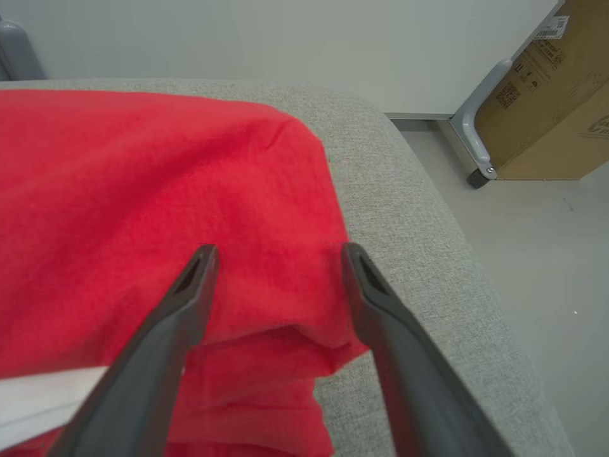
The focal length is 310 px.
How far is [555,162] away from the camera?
858 millimetres

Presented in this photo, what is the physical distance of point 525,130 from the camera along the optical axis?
76.8cm

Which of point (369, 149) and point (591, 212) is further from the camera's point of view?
point (591, 212)

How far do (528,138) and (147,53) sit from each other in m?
0.82

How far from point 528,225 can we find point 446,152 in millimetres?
276

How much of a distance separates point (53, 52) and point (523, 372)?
2.147ft

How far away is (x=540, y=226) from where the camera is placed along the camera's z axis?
33.63 inches

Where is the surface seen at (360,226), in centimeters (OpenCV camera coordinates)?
(3.4, -0.1, 19.5)

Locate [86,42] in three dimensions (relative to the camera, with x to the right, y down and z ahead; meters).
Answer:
(-0.324, -0.280, 0.421)

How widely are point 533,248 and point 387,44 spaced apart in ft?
1.98

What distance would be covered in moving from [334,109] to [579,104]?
2.257ft

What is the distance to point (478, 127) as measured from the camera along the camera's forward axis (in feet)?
2.84

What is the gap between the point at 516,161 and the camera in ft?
2.66

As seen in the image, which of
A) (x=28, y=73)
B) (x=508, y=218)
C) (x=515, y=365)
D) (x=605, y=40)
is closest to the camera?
(x=515, y=365)

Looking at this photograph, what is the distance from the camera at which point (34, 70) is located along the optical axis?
1.356 feet

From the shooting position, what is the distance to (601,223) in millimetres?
919

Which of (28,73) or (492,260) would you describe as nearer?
(28,73)

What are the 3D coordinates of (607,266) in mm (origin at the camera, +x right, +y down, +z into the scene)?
(765, 96, 848)

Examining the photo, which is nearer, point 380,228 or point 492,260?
point 380,228

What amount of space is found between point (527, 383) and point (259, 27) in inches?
21.17

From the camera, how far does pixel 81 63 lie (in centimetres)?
44.4

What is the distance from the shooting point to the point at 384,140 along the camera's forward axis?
0.25m

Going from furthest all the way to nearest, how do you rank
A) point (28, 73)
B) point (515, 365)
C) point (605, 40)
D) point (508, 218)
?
point (508, 218)
point (605, 40)
point (28, 73)
point (515, 365)
